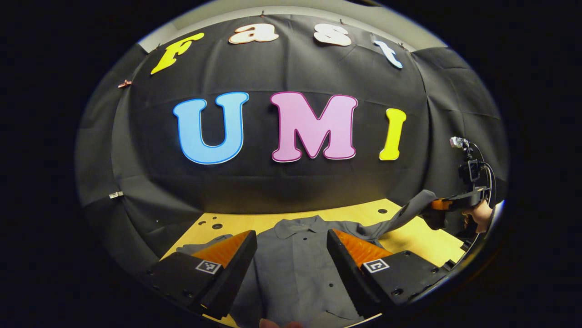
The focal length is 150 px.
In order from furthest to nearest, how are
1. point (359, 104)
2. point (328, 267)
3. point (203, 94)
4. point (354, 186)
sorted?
1. point (354, 186)
2. point (359, 104)
3. point (203, 94)
4. point (328, 267)

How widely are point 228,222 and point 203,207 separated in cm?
16.8

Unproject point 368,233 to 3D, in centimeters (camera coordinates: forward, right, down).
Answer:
(45.9, 31.2, 29.9)

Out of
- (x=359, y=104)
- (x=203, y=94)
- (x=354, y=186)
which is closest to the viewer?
(x=203, y=94)

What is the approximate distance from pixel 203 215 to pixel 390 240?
3.051 feet

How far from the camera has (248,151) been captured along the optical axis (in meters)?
0.558

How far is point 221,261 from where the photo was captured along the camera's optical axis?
77mm

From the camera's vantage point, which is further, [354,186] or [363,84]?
[354,186]

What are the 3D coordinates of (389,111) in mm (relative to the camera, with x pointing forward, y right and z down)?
(551, 494, -315)

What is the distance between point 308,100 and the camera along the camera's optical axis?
0.514m

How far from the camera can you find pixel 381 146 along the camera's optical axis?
1.989 ft

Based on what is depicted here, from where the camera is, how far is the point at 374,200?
0.729 meters

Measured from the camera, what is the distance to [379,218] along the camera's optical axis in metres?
0.574

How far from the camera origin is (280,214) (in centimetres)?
70.9

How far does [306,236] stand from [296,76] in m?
0.742

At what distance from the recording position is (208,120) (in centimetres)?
49.1

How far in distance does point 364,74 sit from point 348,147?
424 mm

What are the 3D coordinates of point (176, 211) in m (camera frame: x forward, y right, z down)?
(0.600, -0.638, 0.280)

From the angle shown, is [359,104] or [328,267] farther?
[359,104]

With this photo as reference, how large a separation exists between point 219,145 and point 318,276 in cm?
62.7

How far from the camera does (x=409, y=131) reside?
23.27 inches

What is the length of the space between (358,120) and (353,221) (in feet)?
1.688

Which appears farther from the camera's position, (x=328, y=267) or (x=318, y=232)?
(x=318, y=232)
